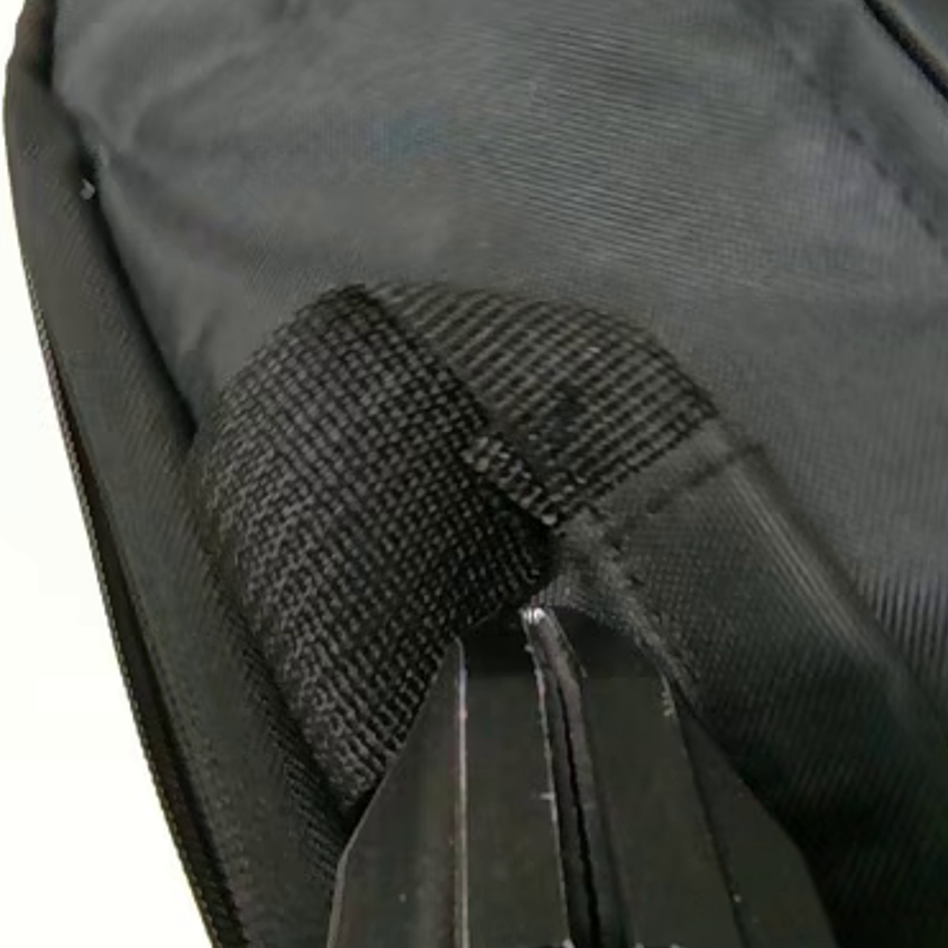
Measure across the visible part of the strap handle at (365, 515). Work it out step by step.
Actual size ≈ 4.6 cm
Edge pixels: (256, 636), (555, 307)
Apparent size = √((555 − 256)² + (636 − 307)²) = 445 px
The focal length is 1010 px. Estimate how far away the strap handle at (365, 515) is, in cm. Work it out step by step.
Distance from the camera = focal length × actual size / apparent size = 1010 × 4.6 / 445 = 10.4 cm
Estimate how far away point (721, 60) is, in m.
0.11
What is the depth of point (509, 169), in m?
0.11
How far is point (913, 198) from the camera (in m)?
0.10
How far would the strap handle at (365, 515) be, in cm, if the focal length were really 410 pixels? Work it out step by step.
Distance from the camera = focal length × actual size / apparent size = 410 × 4.6 / 445 = 4.2 cm
